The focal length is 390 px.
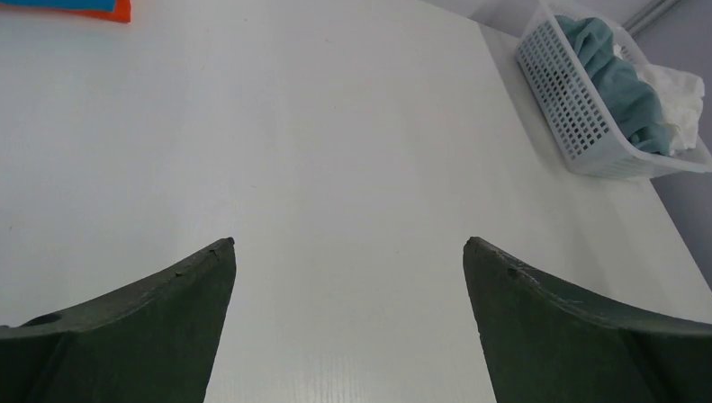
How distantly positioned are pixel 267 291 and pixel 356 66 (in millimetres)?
322

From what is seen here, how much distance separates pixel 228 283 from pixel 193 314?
31mm

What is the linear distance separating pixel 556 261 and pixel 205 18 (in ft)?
1.70

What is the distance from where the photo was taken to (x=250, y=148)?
1.232 feet

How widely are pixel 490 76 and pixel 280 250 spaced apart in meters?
0.50

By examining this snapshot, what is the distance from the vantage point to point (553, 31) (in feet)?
2.04

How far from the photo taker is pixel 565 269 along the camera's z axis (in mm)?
504

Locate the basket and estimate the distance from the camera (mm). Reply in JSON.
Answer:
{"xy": [574, 119], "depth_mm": 590}

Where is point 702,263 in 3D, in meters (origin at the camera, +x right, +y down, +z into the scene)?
(0.604, 0.107, 0.674)

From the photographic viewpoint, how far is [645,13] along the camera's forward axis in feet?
2.60

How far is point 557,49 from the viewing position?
2.006 feet

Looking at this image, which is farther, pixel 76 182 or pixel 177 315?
pixel 76 182

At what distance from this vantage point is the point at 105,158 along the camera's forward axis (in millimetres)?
310

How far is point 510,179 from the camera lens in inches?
21.15

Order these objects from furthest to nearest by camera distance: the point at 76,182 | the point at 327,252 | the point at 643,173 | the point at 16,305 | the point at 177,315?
the point at 643,173
the point at 327,252
the point at 76,182
the point at 16,305
the point at 177,315

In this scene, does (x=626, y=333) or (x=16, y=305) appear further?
(x=16, y=305)

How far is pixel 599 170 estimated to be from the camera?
0.60 meters

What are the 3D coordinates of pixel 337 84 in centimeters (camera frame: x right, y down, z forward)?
(-2.3, -14.4, 47.2)
